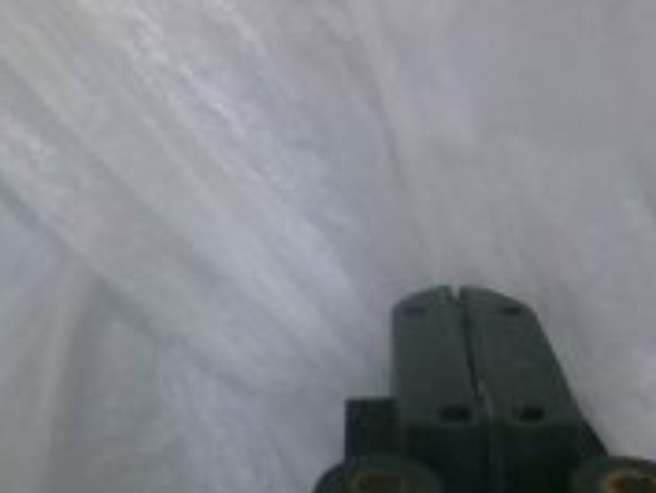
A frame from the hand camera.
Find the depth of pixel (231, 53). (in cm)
14.4 centimeters
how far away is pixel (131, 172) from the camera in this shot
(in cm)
14.2 centimeters
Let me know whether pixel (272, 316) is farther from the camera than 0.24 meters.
no
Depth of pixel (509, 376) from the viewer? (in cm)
8.7 centimeters
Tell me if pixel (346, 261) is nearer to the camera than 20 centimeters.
yes
